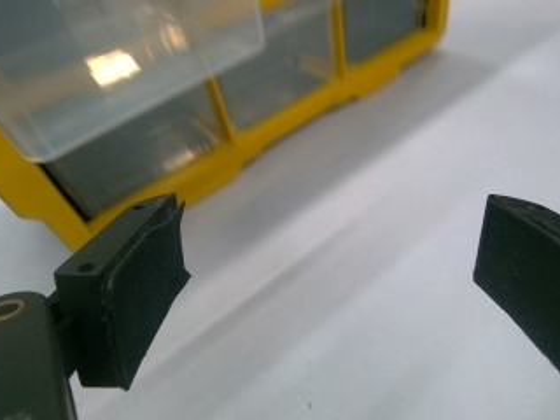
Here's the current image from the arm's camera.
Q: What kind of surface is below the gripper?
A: A plain, pale, smooth surface
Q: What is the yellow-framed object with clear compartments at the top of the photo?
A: A small drawer organizer
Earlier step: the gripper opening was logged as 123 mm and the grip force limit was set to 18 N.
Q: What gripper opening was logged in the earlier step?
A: 123 mm
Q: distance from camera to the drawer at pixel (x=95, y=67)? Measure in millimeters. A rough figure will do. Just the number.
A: 141
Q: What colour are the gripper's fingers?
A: The gripper's fingers are black.
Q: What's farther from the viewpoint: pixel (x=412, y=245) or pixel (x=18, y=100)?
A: pixel (x=412, y=245)
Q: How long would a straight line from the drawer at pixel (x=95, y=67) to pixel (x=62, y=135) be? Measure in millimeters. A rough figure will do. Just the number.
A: 29
